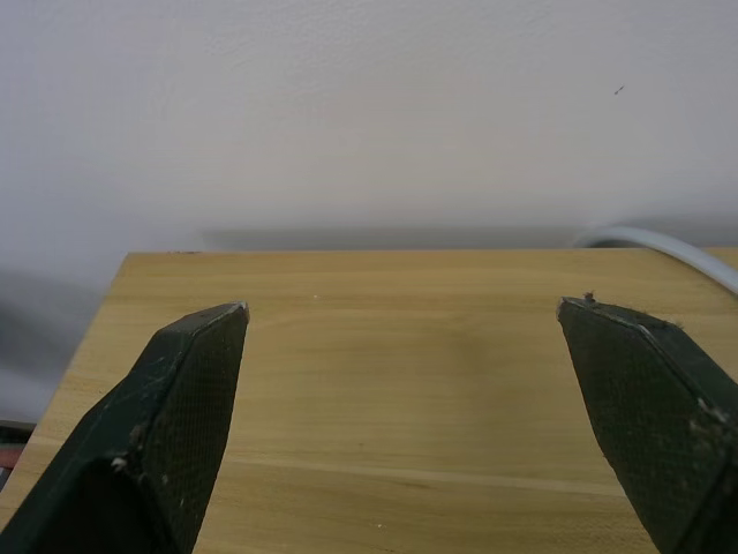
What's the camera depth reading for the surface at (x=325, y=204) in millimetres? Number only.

244

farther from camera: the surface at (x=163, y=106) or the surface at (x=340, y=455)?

surface at (x=163, y=106)

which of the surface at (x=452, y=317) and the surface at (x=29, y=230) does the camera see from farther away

surface at (x=29, y=230)

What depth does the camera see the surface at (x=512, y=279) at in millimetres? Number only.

222

